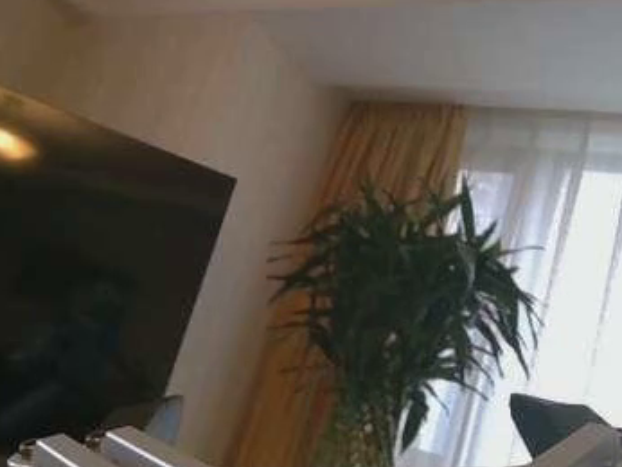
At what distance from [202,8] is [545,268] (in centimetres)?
150.5

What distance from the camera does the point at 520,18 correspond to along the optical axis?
1.96 m

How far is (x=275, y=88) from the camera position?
256.0 centimetres

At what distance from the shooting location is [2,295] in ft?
6.05

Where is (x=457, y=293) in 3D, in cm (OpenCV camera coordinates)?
(36.8, 15.1, 177.3)

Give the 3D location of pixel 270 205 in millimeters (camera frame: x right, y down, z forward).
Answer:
(-150, -104, 2633)

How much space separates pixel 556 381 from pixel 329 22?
139.1cm

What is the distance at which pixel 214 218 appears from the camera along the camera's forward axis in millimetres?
2050

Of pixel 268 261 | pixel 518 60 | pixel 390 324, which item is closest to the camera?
pixel 390 324

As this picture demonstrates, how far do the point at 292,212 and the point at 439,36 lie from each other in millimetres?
899

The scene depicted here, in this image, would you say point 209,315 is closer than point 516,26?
No

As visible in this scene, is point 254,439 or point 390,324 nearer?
point 390,324

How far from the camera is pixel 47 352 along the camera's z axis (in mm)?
1865

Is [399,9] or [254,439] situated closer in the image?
[399,9]

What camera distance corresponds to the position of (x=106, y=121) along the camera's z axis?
2.53 metres

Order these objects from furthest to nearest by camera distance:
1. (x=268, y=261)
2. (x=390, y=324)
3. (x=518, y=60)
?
(x=268, y=261)
(x=518, y=60)
(x=390, y=324)

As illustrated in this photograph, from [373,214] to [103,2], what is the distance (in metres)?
1.55

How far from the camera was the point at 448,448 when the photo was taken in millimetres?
2438

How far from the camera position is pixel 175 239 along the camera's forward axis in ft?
6.60

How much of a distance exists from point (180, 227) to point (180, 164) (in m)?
0.18

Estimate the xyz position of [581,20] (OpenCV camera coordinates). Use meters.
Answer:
(0.724, -0.571, 1.893)

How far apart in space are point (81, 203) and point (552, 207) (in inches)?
63.87

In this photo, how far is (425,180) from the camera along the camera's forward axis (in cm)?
262.7
